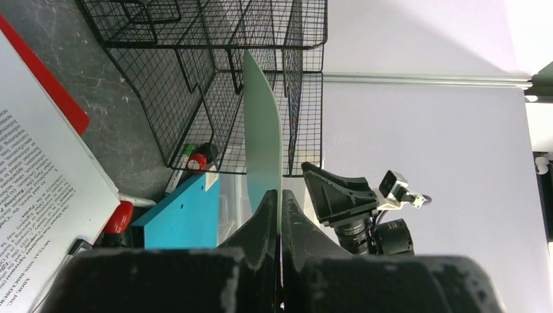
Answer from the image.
Operator: Which is closer: pixel (481, 197), pixel (1, 202)? Reply in plain English.
Robot: It's pixel (1, 202).
Operator: Which is closer: pixel (59, 58), pixel (259, 221)? Reply in plain English.
Robot: It's pixel (259, 221).
Operator: Which is closer: pixel (188, 181), pixel (479, 24)? Reply in plain English.
Robot: It's pixel (188, 181).
Operator: How long would a straight line from pixel (481, 197) to pixel (483, 94) be? Reply in plain English.
Robot: roughly 34.8 centimetres
